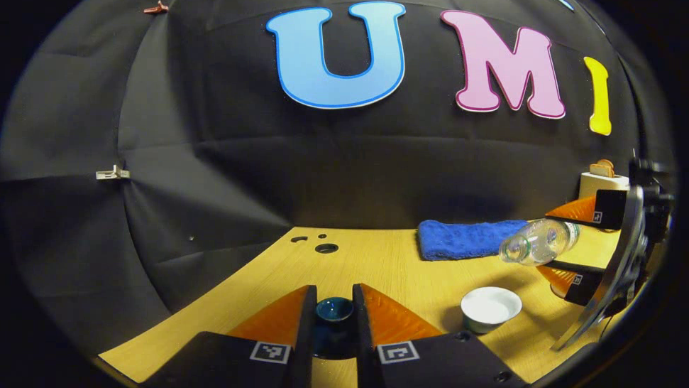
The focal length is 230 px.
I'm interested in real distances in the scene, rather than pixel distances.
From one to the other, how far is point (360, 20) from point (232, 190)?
0.602 metres

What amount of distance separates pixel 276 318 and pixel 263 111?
19.57 inches

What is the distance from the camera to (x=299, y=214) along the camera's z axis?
63.2 centimetres

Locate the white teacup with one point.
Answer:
[490,308]

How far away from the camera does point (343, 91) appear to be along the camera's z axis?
0.424 metres

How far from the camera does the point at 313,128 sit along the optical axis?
48.1cm

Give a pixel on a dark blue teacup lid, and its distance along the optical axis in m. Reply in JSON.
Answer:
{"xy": [334, 310], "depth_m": 0.122}

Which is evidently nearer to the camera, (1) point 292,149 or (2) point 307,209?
(1) point 292,149

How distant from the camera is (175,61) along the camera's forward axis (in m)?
0.396

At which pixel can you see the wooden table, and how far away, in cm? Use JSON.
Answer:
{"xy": [385, 263], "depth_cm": 44.1}

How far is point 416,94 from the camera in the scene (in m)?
0.422

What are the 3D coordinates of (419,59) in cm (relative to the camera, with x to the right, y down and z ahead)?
(17.0, -32.7, 38.9)

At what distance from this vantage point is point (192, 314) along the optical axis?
0.225 meters

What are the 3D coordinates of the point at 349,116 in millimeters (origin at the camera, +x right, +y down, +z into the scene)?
(13, -188, 460)

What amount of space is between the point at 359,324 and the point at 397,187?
0.455 meters

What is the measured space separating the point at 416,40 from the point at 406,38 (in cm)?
2.2

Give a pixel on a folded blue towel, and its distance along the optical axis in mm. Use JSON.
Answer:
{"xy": [463, 239], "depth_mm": 465}

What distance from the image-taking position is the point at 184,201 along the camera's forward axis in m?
0.493

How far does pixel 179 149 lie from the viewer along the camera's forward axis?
18.69 inches

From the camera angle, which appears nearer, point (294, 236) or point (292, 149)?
point (292, 149)

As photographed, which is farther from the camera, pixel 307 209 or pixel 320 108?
pixel 307 209
